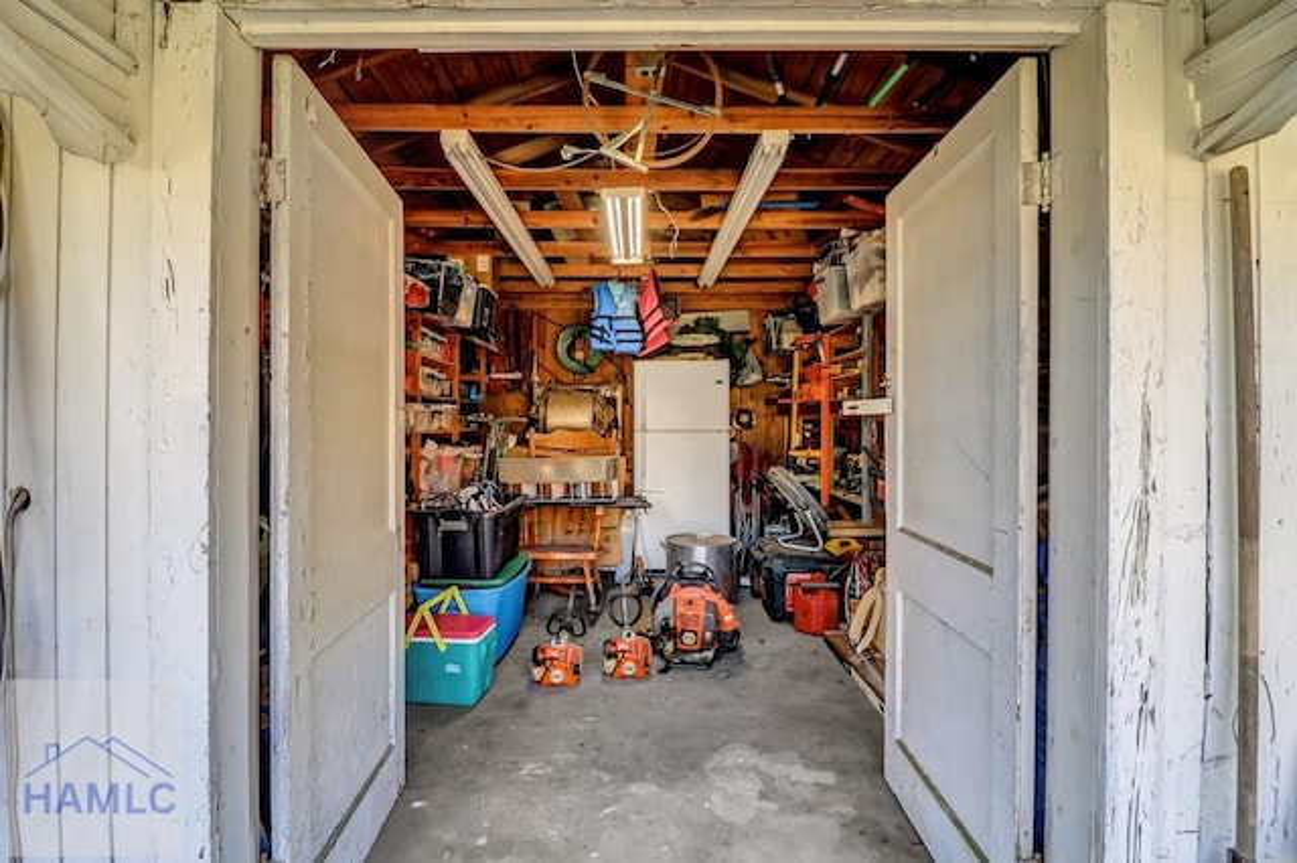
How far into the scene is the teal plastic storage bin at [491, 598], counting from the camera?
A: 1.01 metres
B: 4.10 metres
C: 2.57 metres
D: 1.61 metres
B
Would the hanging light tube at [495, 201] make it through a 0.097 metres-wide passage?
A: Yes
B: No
B
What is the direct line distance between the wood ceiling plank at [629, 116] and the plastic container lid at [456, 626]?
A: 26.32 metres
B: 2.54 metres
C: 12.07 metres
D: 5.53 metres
B
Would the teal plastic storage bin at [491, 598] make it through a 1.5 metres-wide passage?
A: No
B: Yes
B
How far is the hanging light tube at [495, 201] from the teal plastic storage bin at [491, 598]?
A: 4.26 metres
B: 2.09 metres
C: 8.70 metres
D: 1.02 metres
B
